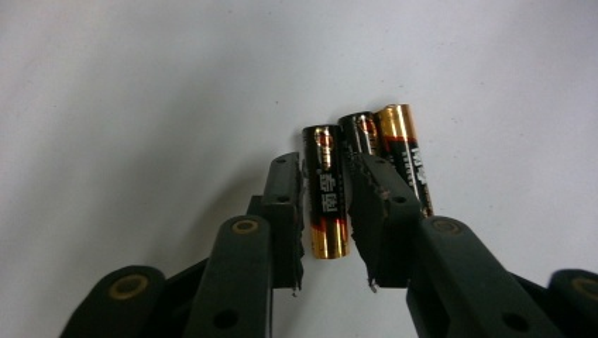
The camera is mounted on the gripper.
Along whichever side is longest, how long is the black-and-copper battery located at <320, 135> in cm? A rough figure will do. Return JSON. Answer: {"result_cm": 5}
